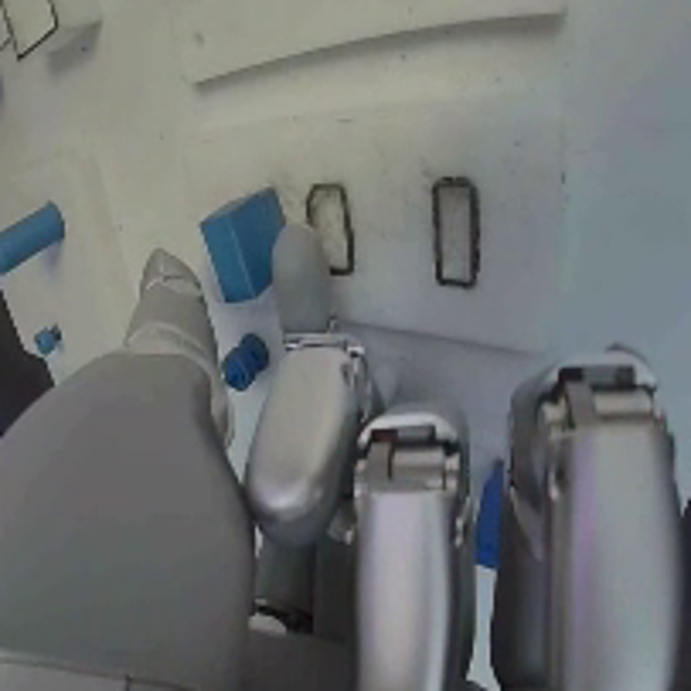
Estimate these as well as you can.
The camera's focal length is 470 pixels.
Please compute the straight-line distance between the surface at column 576, row 93 and the surface at column 195, row 97.
a: 29.3 centimeters
b: 11.4 centimeters
c: 18.3 centimeters
b
What is the depth value of the surface at column 294, row 97?
a: 6.9 centimeters
b: 23.8 centimeters
c: 12.8 centimeters
c
Does the surface at column 468, row 93 lie farther from the camera than the surface at column 318, row 195?
a: No
b: Yes
a
Give me the range from the camera to the surface at column 195, row 97.
a: 23.4 centimeters
b: 14.1 centimeters
c: 8.6 centimeters
b
Checking: how far is the surface at column 117, row 321 from my camera right now?
a: 20.1 centimeters
b: 32.3 centimeters
a
When you look at this photo, can you tell me which of the two, the surface at column 576, row 93 or the surface at column 291, row 114, is positioned farther away from the camera that took it?
a: the surface at column 291, row 114
b: the surface at column 576, row 93
a
